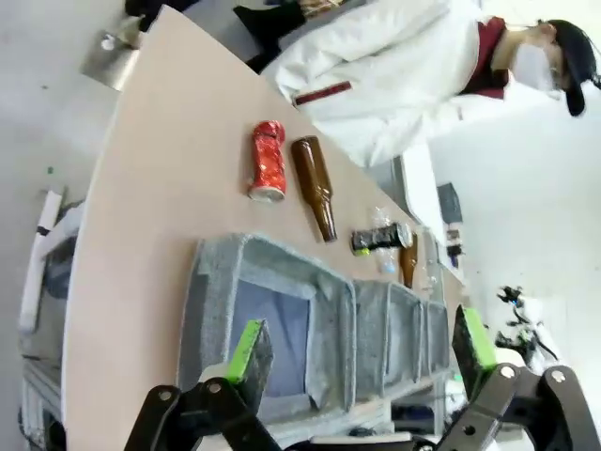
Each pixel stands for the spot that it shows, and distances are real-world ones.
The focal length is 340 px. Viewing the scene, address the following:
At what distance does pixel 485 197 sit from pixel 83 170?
10.017 ft

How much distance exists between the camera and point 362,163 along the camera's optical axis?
36.62 inches

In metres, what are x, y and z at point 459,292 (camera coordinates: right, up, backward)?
(1.043, -0.407, -2.041)

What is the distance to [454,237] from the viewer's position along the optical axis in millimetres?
1995

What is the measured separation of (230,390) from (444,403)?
2044 millimetres

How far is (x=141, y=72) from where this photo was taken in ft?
1.223

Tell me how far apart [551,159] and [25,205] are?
11.761 ft

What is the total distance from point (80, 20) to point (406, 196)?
146.3cm

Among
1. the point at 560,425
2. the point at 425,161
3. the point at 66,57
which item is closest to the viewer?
the point at 560,425

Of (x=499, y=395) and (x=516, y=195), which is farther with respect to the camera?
(x=516, y=195)

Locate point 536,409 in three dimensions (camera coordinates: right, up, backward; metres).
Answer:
(0.070, -0.053, -0.074)

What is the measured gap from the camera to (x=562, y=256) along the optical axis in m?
2.340

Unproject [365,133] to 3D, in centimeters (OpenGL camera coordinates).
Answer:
(17.0, 25.1, -85.2)

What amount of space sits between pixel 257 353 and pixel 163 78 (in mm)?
414

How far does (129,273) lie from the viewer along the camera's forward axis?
0.325 meters

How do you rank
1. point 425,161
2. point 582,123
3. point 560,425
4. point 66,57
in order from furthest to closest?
point 582,123 > point 425,161 > point 66,57 > point 560,425

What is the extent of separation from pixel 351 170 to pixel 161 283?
632 mm

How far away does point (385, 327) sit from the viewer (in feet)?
1.869

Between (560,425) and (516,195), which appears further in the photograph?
(516,195)

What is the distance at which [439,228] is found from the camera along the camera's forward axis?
151.1cm

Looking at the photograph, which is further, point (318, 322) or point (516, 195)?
point (516, 195)

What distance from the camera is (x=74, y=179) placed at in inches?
35.90

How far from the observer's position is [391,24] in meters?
0.691
